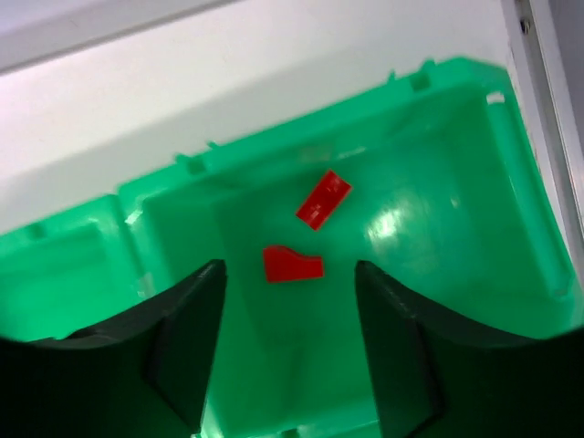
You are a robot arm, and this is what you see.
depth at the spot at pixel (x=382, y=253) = 20.9 cm
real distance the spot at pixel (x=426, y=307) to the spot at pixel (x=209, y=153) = 9.5 cm
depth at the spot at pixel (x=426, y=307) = 9.1 cm
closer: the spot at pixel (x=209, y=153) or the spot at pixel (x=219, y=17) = The spot at pixel (x=209, y=153)
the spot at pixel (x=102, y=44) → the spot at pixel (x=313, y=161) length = 15.2 cm
